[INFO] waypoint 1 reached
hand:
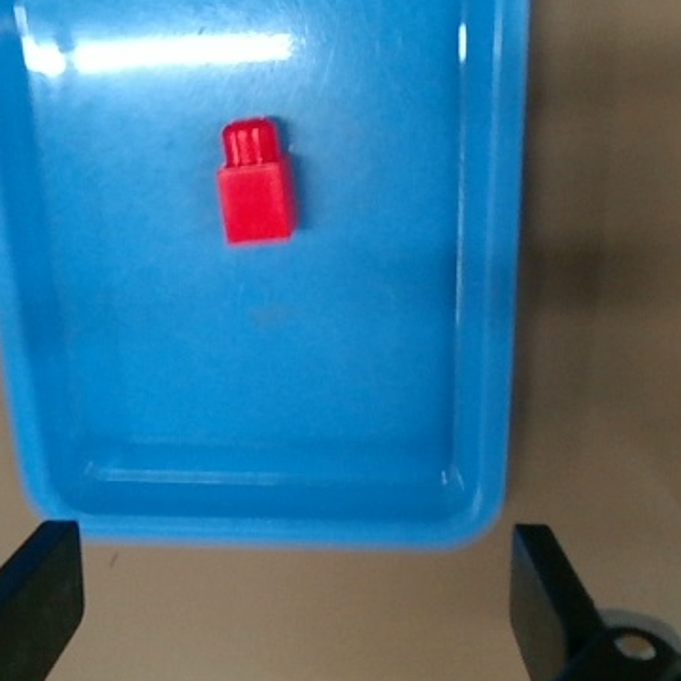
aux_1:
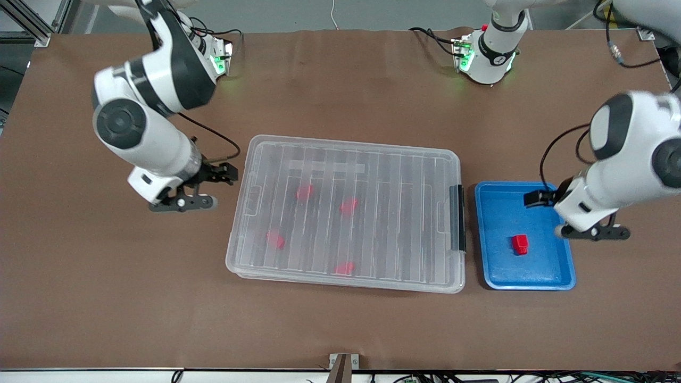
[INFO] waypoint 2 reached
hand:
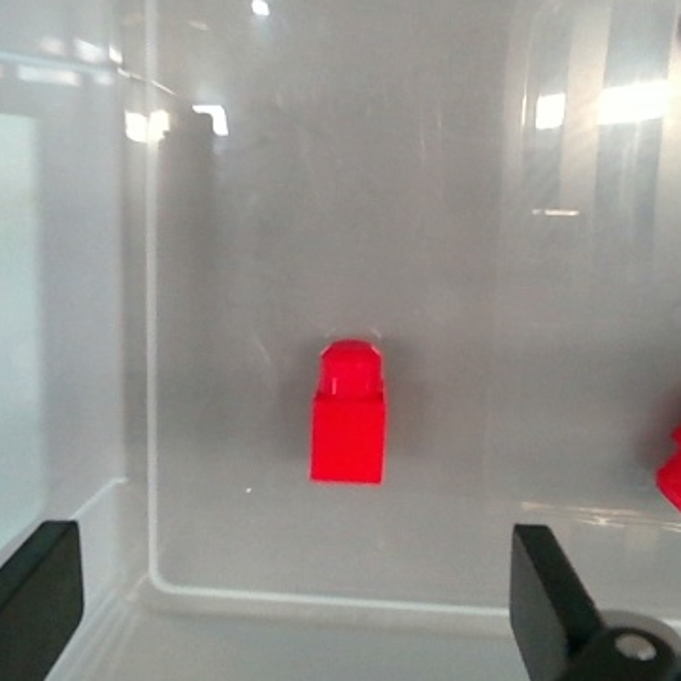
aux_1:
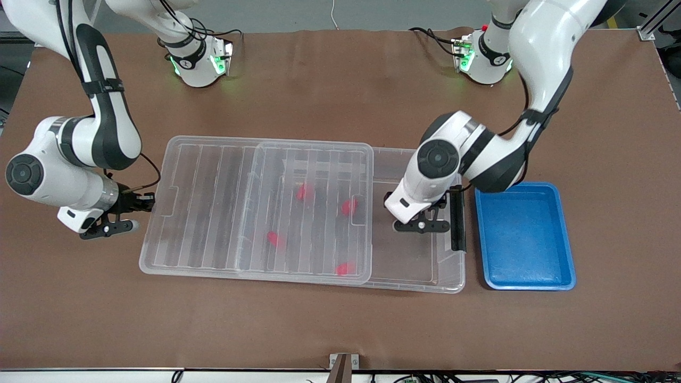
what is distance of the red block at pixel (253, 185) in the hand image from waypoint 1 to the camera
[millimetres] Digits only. 328
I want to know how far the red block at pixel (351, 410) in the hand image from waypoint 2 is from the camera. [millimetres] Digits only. 293
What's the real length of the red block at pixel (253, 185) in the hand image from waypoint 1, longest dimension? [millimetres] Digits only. 56
